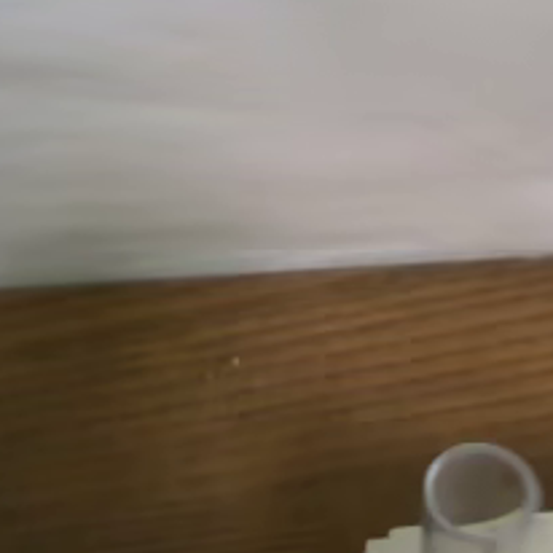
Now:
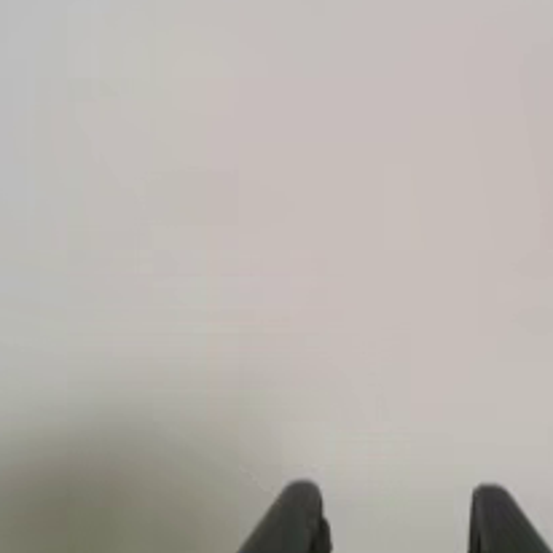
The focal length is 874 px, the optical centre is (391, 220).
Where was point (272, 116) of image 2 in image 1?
out of view
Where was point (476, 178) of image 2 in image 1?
out of view
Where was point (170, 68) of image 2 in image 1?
out of view
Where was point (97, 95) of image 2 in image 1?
out of view
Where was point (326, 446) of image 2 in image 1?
out of view
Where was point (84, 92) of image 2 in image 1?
out of view
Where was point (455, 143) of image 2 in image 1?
out of view
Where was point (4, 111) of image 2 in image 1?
out of view
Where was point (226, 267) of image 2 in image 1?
out of view
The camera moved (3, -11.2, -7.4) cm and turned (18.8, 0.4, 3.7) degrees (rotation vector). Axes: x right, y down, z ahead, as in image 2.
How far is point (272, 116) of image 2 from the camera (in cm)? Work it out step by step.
Same point in image 1: out of view, so can't triangulate
Depth by eye ~ 24.9 cm
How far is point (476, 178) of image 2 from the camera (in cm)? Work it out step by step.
Same point in image 1: out of view, so can't triangulate
Depth by eye ~ 27.3 cm
